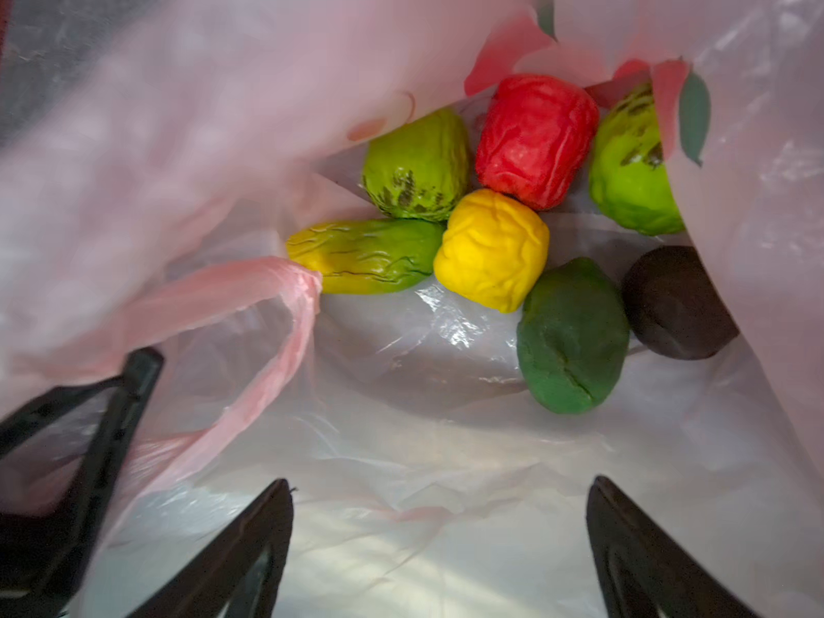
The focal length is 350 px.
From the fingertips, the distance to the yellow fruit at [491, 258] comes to 5 in.
